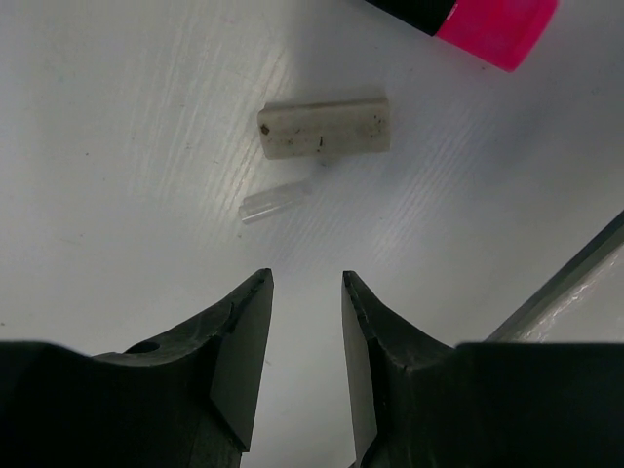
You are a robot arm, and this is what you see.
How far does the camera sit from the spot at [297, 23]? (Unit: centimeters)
14.6 centimeters.

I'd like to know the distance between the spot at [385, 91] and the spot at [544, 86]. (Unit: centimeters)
6.3 centimeters.

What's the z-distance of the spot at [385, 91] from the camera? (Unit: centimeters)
15.7 centimeters.

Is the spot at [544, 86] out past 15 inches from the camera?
No.

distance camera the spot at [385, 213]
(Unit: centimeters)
18.7 centimeters.

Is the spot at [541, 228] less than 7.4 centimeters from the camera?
No.

